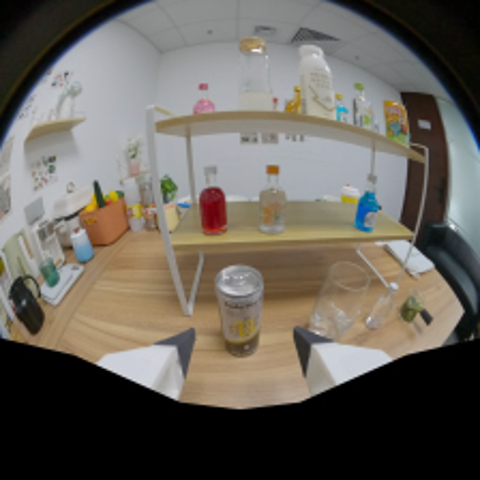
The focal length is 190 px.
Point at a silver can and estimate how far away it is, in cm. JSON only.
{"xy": [238, 311], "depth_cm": 19.7}
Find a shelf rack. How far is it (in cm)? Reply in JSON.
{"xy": [283, 230], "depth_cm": 27.9}
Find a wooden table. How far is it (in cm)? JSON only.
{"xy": [129, 305], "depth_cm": 34.5}
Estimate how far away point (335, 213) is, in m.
0.356
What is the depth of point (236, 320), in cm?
20.4
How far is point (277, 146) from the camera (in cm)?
181.2
